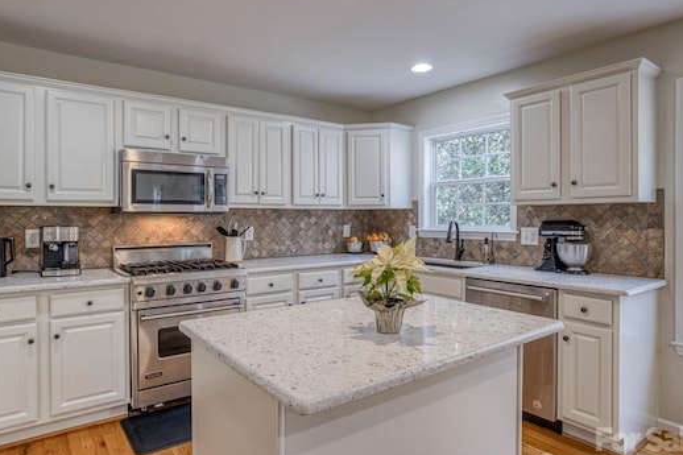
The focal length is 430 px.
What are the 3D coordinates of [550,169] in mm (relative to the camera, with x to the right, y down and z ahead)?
(1392, -390, 2998)

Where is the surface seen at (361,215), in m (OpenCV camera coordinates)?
(0.22, -0.13, 4.78)

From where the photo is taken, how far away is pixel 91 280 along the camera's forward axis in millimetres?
2552

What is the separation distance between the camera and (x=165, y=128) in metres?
3.11

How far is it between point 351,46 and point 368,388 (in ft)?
8.21

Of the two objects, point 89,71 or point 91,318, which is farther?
point 89,71

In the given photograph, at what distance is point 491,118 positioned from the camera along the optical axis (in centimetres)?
364

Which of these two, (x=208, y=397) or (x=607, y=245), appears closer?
(x=208, y=397)

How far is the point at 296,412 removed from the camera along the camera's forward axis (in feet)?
3.16

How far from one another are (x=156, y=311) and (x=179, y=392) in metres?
0.60

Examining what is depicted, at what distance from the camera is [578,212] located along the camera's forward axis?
3142mm

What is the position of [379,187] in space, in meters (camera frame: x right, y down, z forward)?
(0.35, -0.38, 4.18)

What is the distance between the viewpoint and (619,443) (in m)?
2.52

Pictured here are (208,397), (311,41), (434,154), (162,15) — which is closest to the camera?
(208,397)

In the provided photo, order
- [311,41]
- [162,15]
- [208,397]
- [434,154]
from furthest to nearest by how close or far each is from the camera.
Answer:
[434,154]
[311,41]
[162,15]
[208,397]

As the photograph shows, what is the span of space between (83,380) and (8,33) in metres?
2.23

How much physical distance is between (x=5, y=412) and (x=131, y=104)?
205 centimetres

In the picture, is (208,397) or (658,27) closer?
(208,397)

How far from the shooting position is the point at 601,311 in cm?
253

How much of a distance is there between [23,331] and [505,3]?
10.7 ft

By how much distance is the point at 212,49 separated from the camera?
2.94 metres

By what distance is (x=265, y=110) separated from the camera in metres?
4.01

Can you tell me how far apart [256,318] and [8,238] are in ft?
7.02
